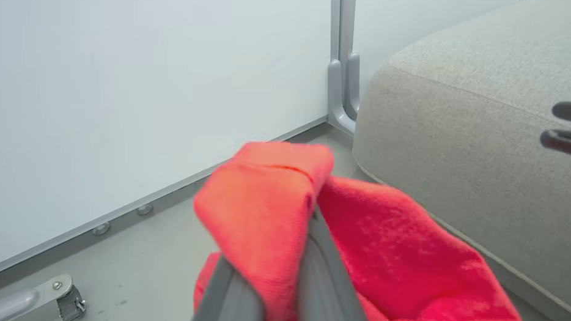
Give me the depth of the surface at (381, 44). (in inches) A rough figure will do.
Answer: Maybe 34in.
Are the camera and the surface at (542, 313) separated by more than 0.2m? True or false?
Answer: True.
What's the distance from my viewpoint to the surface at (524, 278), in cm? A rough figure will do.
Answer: 43cm, roughly.
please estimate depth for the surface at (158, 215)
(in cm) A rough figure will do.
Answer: It's 72cm away.
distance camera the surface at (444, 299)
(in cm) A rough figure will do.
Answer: About 13cm.
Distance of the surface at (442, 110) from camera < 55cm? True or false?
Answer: True.
